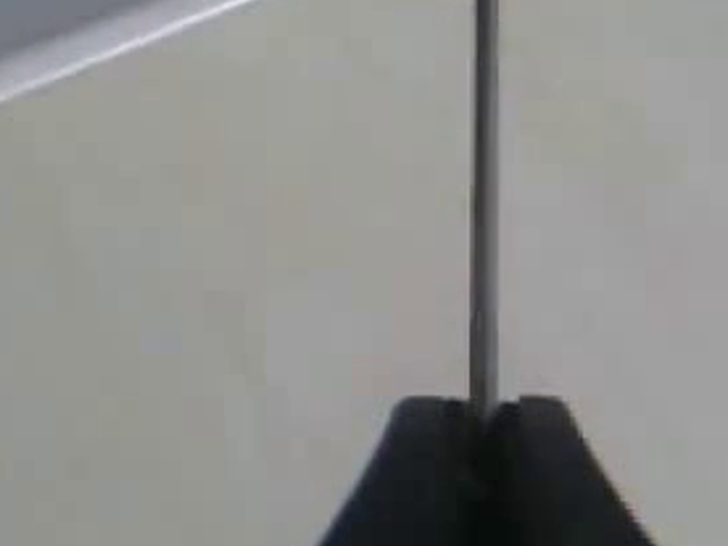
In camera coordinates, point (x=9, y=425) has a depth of 0.23 m.
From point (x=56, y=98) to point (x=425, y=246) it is 0.07 m.
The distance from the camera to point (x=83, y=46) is 0.23 m.
